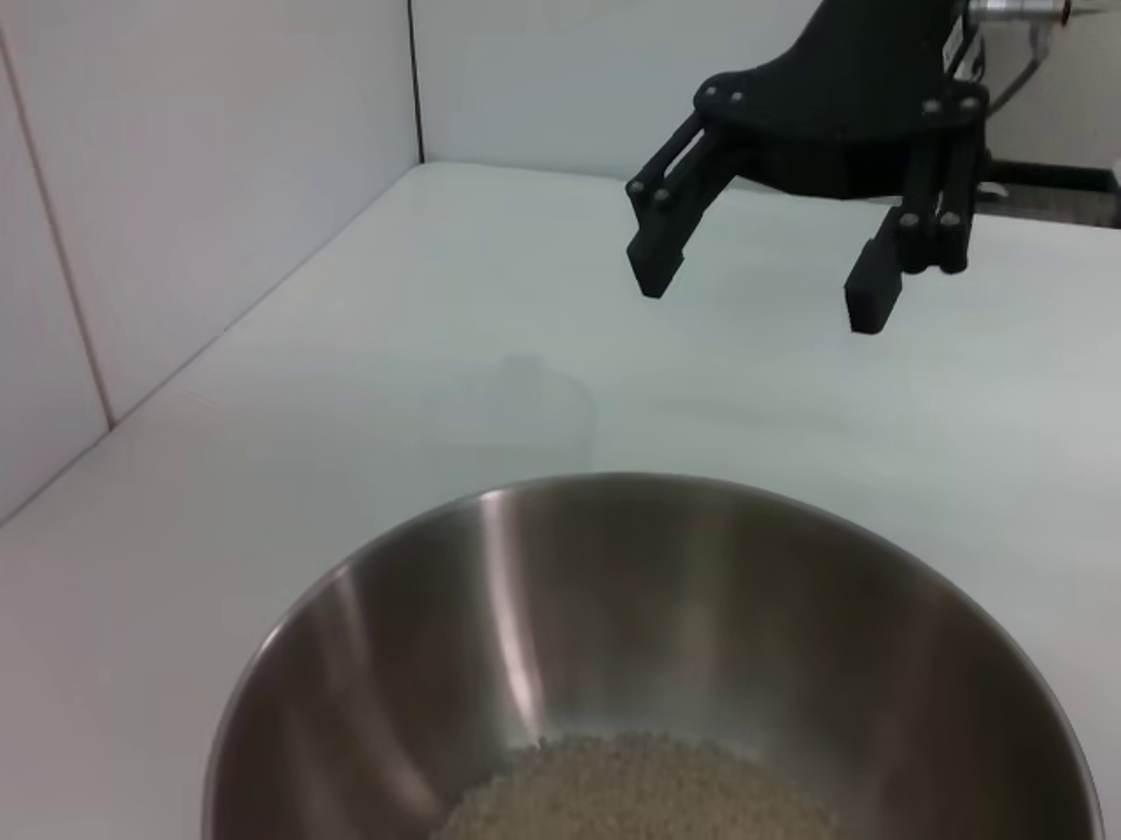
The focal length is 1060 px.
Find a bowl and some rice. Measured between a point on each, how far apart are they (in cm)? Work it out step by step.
Bowl: at (524, 578), depth ≈ 36.9 cm
Rice: at (631, 788), depth ≈ 36.4 cm
Offset across the image ≈ 7.9 cm
Depth offset = 36.9 - 36.4 = 0.5 cm
Total distance = sqrt(offset across the image^2 + depth offset^2) = sqrt(7.9^2 + 0.5^2) = 7.9 cm
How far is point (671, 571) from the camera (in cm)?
37.6
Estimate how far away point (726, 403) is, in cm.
56.4
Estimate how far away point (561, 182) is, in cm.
82.0
